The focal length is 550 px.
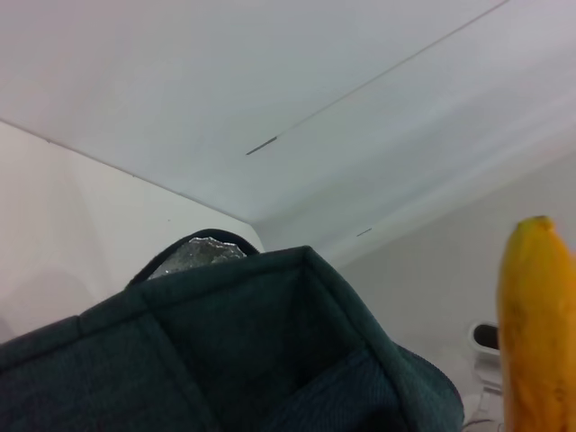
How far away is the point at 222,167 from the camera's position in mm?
663

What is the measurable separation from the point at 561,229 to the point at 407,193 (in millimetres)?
535

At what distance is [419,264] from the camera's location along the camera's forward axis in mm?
1481

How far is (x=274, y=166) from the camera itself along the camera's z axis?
72.4cm

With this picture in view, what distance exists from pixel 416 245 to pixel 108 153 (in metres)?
1.091

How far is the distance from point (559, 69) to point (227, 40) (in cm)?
56.5

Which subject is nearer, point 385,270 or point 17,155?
point 17,155

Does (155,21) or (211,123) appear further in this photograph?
(211,123)

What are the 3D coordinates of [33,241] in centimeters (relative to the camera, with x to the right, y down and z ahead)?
(-17.7, 1.6, 39.3)

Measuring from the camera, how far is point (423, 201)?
1.222 metres

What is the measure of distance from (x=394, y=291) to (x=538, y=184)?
17.86 inches

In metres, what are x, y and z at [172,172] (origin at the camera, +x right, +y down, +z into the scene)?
(-0.125, -0.053, 0.625)

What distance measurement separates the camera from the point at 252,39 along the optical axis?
0.454 meters

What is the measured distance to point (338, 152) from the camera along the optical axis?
763 mm

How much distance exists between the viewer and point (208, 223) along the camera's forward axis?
29.09 inches

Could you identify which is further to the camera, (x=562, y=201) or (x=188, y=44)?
(x=562, y=201)

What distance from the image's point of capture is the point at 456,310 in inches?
57.91
